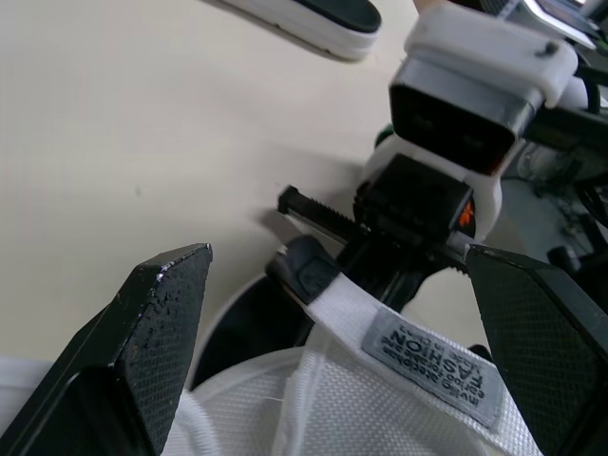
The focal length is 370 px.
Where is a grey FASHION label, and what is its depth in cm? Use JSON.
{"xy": [429, 366], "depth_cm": 10.6}
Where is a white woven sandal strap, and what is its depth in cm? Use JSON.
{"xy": [343, 313], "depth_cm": 11.4}
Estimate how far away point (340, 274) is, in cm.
12.5
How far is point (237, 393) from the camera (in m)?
0.110
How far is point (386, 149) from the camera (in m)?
0.168
